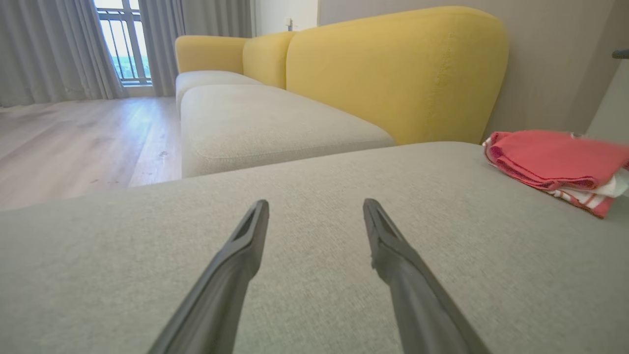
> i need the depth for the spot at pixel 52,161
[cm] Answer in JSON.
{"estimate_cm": 118}
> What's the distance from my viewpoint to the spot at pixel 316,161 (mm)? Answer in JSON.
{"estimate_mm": 378}
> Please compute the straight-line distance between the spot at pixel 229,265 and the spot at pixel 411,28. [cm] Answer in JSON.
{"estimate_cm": 79}
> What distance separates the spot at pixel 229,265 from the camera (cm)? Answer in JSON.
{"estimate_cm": 7}
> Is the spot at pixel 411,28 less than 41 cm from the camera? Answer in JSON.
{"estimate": false}
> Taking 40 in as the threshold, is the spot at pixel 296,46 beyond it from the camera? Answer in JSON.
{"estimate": true}
